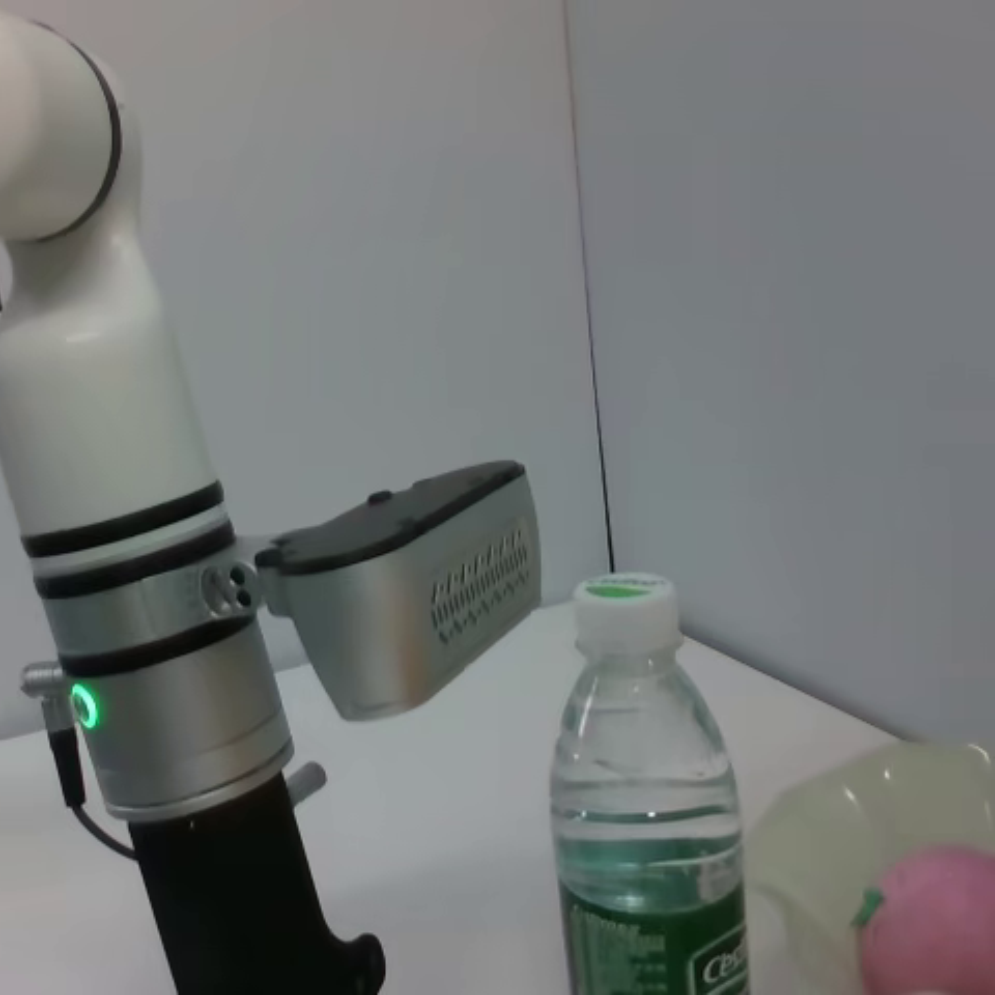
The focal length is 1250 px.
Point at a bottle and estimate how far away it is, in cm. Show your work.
Position in the image: (647, 819)
Endpoints: (553, 791), (735, 781)
Size in the image = sqrt((735 - 553)^2 + (791 - 781)^2) = 182 px
Actual size ≈ 5.7 cm
Distance = focal length * actual size / size in the image = 1250 * 5.7 / 182 = 39.1 cm
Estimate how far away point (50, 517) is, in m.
0.346
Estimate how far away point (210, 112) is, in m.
0.795
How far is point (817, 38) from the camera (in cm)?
62.0
